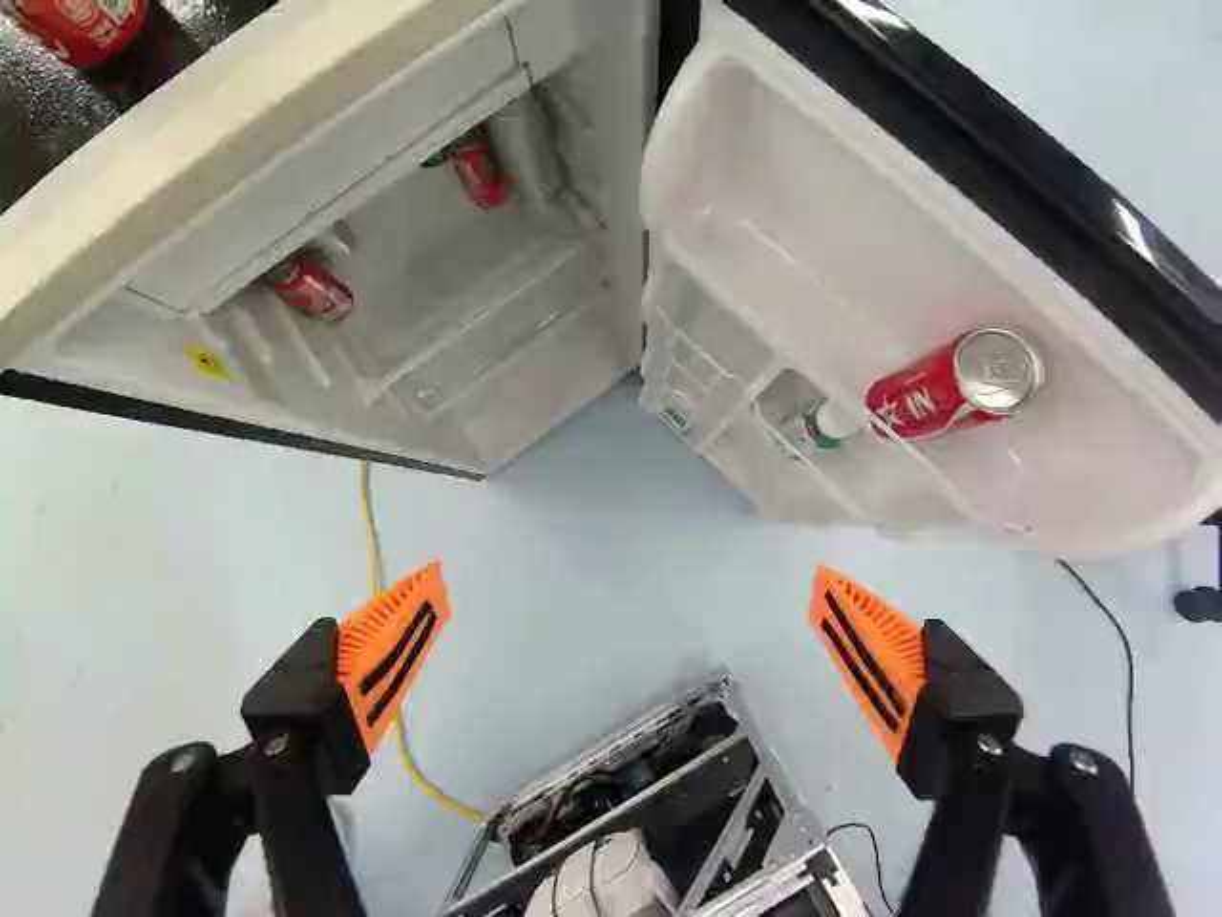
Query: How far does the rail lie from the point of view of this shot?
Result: 335 mm.
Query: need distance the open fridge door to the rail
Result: 191 mm.
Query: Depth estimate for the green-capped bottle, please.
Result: 428 mm.
